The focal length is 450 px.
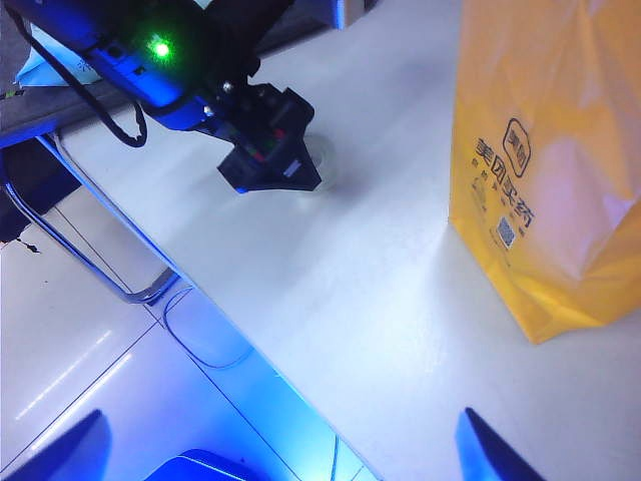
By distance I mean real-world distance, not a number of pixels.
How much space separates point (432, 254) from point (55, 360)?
1.23 m

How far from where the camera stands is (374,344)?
10.65 inches

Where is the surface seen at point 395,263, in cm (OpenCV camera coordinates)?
(4.5, 1.6, 29.4)

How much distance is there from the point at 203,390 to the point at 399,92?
908 mm

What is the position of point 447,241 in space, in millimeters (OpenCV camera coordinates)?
(78, 1, 295)

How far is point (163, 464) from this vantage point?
3.207 feet

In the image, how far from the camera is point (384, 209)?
316mm

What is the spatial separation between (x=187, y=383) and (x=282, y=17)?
35.66 inches

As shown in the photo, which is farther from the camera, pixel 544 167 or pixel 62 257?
pixel 62 257

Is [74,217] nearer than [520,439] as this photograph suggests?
No

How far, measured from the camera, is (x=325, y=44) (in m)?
0.42

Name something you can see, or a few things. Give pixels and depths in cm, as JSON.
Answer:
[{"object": "bag", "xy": [546, 151], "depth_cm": 16.0}]

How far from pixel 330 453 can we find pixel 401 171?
0.78 metres

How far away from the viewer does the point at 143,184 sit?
1.225ft

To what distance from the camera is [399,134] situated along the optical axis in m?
0.35

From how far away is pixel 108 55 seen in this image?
204mm

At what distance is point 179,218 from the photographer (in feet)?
1.14

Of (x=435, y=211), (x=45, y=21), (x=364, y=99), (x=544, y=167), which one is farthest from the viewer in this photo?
(x=364, y=99)
